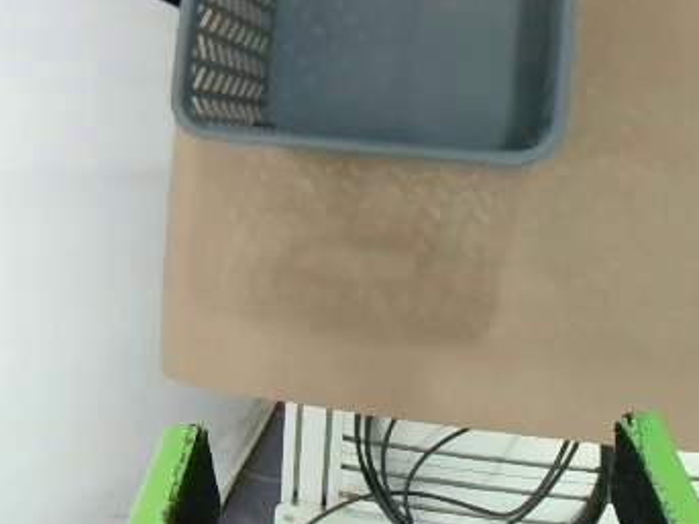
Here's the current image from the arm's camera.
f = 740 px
Q: Need the camera-distance difference: point x=98, y=474 minus point x=1, y=274. (Unit: centimetres)
A: 21.0 cm
Q: Does point x=39, y=192 lie beyond 180 cm of the camera?
A: no
Q: How far from the camera would you say point x=217, y=54 is? (Unit: centimetres)
A: 45.1 cm
Q: Do you think point x=125, y=166 or point x=357, y=286 is closer to the camera?
A: point x=357, y=286
Q: Estimate depth: point x=23, y=512. (Unit: centimetres)
A: 80.8 cm
Q: What is the true 3D distance from point x=357, y=286 to point x=125, y=166? (Unit: centimetres)
A: 55.2 cm
